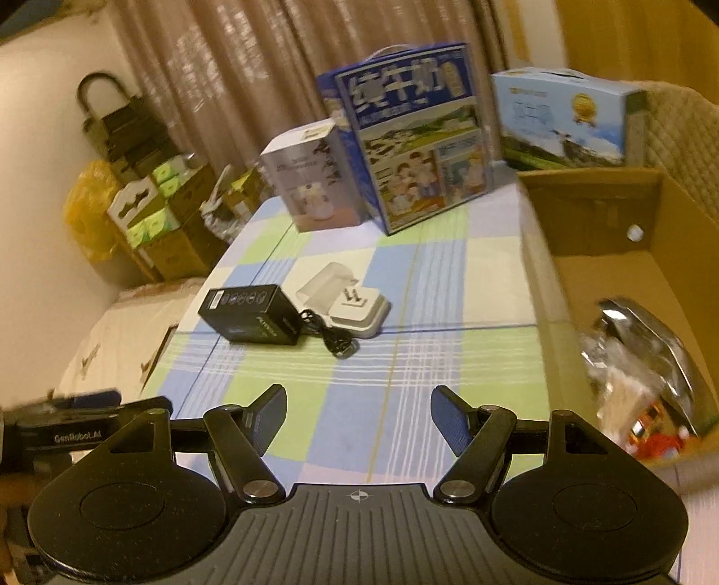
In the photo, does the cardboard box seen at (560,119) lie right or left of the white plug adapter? right
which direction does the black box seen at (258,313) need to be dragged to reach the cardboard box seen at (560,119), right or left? right
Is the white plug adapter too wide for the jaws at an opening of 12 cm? no
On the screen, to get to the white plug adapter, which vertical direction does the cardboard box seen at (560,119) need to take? down
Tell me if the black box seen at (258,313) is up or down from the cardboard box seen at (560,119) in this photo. down
